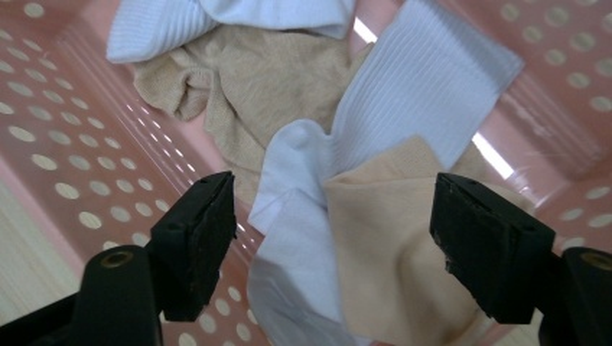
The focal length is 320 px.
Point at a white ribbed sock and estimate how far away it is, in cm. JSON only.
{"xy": [158, 25], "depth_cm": 16.7}
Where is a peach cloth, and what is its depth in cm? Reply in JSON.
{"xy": [409, 306], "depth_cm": 15.0}
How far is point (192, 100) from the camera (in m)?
0.18
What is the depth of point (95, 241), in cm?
11.5
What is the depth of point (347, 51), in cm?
17.0
